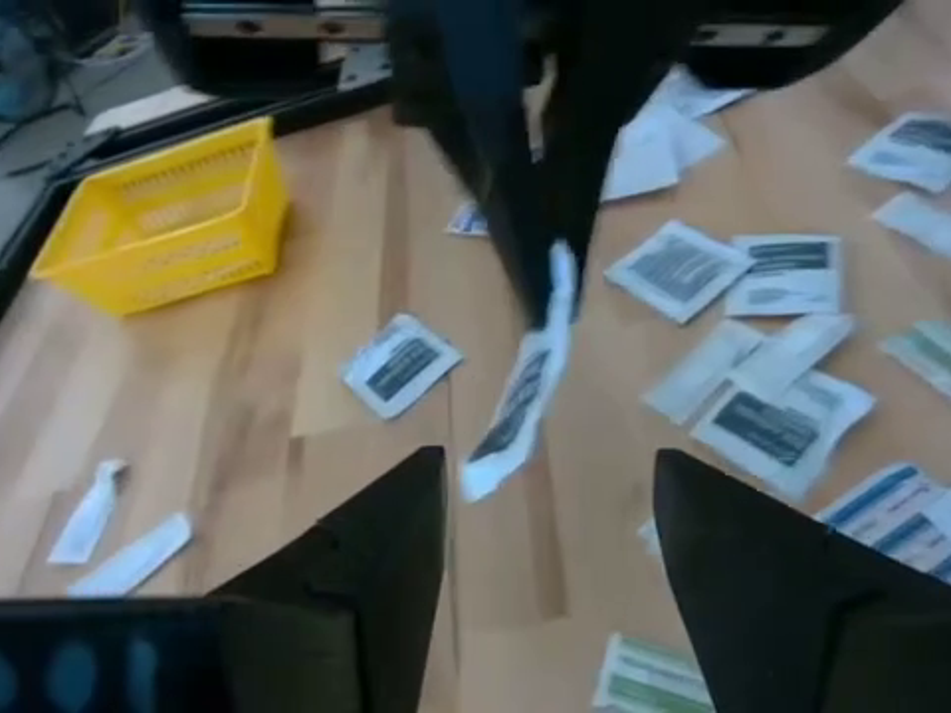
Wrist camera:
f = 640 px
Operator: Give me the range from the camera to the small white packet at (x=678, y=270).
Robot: Around 326 mm.
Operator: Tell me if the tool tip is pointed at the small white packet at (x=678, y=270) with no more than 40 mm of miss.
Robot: No.
